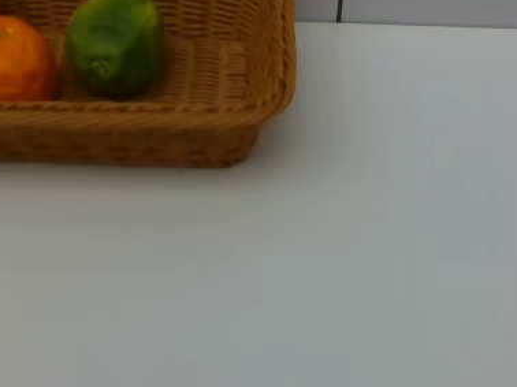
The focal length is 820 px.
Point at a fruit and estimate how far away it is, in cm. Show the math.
Location: (115, 41)
Edges: (66, 43), (163, 43)
Span in the image = 163 - 66 = 97 px
Physical span ~ 6.5 cm
Distance from the camera = focal length * physical span / span in the image = 820 * 6.5 / 97 = 54.9 cm
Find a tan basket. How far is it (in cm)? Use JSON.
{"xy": [224, 2], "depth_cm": 63.5}
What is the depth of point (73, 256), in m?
0.504
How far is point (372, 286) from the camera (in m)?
0.490
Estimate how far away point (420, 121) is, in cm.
59.8
